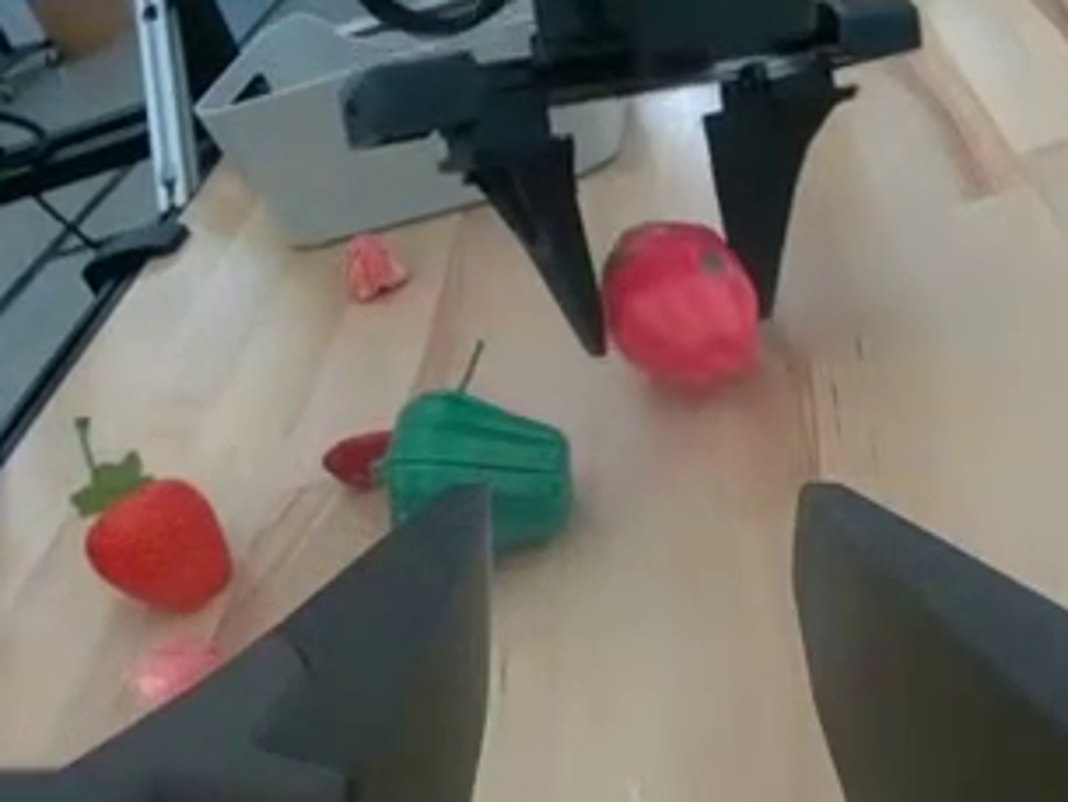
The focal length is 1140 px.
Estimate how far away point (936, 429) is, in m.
0.31
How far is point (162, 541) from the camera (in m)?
0.35
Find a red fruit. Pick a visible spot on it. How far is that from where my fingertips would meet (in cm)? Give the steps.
Where the fingertips would meet: at (663, 520), depth ≈ 10.9 cm
Red fruit: at (674, 302), depth ≈ 34.2 cm
Ahead = object depth − fingertip depth = 34.2 − 10.9 = 23.3 cm
Right of the fingertips ≈ 2.6 cm
Down from the fingertips ≈ -2.6 cm
Total distance = √(ahead² + right² + down²) = √(23.3² + 2.6² + (-2.6)²) = 23.6 cm
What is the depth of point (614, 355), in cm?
39.6
